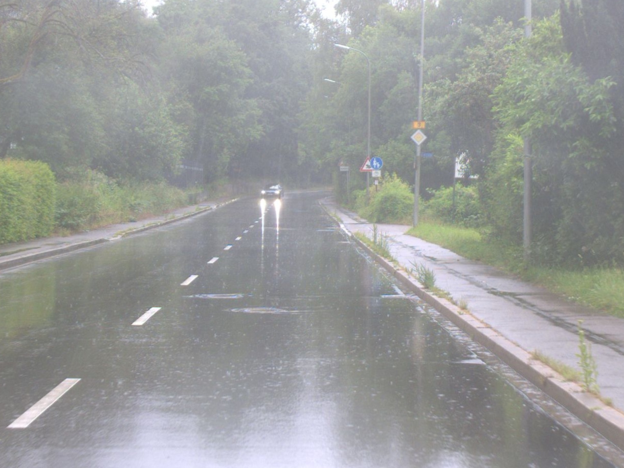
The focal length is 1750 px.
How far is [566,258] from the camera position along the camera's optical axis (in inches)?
1199

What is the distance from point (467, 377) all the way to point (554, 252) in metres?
12.9

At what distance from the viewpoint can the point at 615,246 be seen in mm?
27067

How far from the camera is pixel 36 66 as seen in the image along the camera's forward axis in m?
65.6

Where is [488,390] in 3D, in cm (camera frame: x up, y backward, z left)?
(-375, -4251, -427)

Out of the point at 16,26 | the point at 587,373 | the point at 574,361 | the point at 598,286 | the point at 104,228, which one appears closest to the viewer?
the point at 587,373

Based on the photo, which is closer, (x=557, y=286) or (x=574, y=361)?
(x=574, y=361)

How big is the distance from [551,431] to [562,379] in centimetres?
1406

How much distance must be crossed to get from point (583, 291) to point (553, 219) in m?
6.51

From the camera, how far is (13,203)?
4237 centimetres

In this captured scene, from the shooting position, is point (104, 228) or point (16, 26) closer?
point (104, 228)

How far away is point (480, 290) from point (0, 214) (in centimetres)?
1828

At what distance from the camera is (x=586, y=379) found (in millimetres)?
13379

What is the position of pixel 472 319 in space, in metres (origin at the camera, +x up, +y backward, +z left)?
(-0.99, -20.42, -1.87)

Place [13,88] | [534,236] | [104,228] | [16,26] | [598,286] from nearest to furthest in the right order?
[598,286] → [534,236] → [104,228] → [16,26] → [13,88]

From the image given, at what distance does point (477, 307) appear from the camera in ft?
71.0

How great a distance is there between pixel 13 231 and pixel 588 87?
21.3 meters

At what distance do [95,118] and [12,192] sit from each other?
2422 cm

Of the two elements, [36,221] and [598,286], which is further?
[36,221]

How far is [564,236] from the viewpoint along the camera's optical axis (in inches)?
1217

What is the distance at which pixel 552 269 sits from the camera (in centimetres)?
2818

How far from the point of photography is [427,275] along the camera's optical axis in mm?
30208

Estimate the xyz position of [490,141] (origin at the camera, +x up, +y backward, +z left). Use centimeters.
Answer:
(225, -4287, -437)
